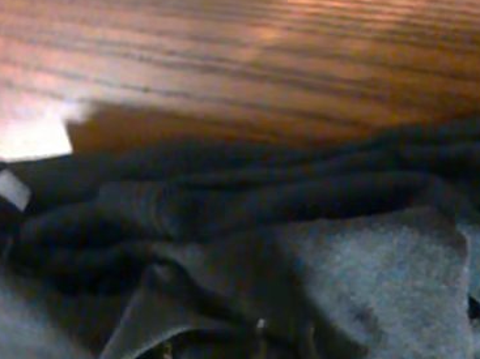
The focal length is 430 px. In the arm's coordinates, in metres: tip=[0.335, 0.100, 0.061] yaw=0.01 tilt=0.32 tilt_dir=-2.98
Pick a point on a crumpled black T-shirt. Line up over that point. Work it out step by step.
Crumpled black T-shirt: pixel (394, 252)
Where the gripper would land: (344, 198)
Gap right in the image ~ 0.020 m
Gap up in the image ~ 0.020 m, after correcting for the viewing angle (in raw pixels, the point is below the landing spot)
Image right, in the arm's axes = (cos(yaw), sin(yaw)) = (cos(0.01), sin(0.01)) = (1.000, 0.010)
Image up, in the arm's axes = (-sin(yaw), cos(yaw)) = (-0.010, 1.000)
Move = gap right * image right + gap up * image up = 0.020 * (1.000, 0.010) + 0.020 * (-0.010, 1.000) = (0.020, 0.020) m
New position = tip + move = (0.335, 0.100) + (0.020, 0.020) = (0.355, 0.120) m
Distance to move = sqrt(0.020**2 + 0.020**2) = 0.028 m
Lined up before moving (within 0.02 m)? 0.028 >= 0.02, so no
